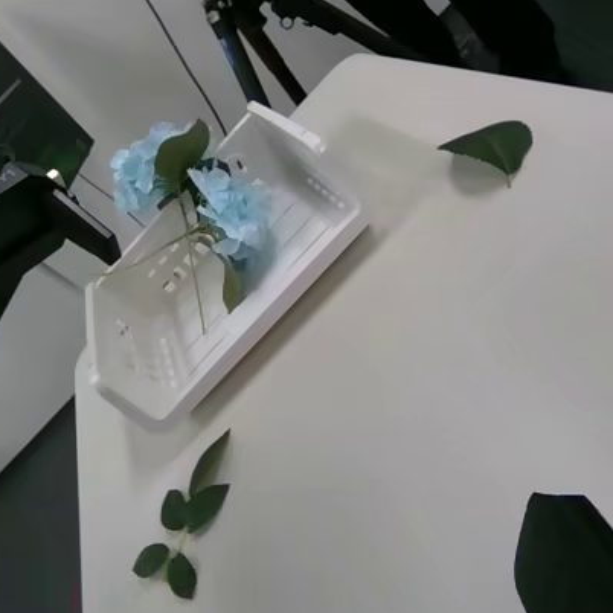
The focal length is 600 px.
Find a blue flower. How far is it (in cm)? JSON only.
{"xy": [243, 214], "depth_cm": 74.0}
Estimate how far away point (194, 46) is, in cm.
238.5
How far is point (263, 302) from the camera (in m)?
0.658
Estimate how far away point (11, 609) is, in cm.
213.5
